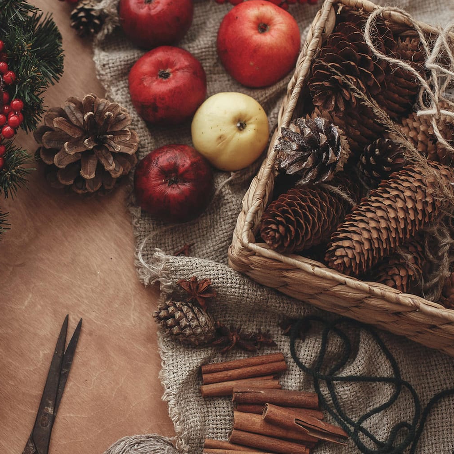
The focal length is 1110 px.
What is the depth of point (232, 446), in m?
0.871
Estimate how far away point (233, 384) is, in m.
0.883
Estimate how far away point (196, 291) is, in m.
0.883
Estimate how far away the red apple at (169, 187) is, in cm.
89.2
